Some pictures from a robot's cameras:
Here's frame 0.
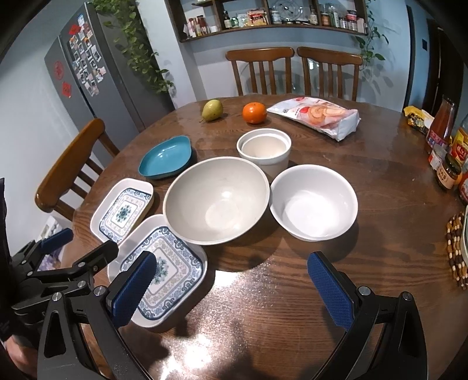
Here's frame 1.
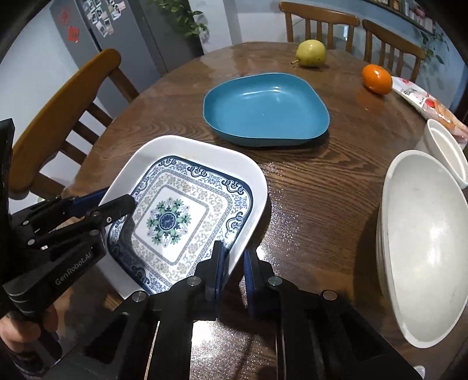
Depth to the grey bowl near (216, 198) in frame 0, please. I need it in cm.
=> Roughly 28.2 cm.
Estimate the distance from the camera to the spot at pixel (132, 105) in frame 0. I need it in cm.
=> Roughly 98.7 cm.
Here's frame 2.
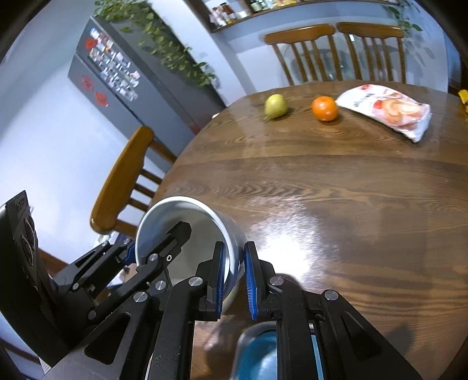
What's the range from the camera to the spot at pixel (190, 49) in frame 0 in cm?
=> Roughly 101.2 cm.
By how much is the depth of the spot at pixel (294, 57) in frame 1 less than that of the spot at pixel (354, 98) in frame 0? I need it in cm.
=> 57.0 cm.
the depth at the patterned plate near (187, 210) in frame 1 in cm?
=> Roughly 14.6 cm.
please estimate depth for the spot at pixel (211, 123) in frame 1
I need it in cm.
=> Roughly 17.0 cm.
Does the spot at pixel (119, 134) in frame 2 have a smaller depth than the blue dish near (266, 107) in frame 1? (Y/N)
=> N.
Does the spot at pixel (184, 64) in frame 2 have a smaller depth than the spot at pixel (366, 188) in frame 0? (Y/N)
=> N.
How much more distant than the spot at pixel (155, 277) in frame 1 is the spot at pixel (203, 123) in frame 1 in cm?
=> Roughly 7.6 cm.
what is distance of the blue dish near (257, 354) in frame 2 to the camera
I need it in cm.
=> Roughly 16.2 cm.
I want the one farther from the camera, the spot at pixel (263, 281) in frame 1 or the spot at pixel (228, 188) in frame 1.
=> The spot at pixel (228, 188) in frame 1.
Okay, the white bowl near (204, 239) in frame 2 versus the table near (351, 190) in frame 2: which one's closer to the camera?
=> The white bowl.
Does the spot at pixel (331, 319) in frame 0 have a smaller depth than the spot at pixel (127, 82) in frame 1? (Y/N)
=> Y.
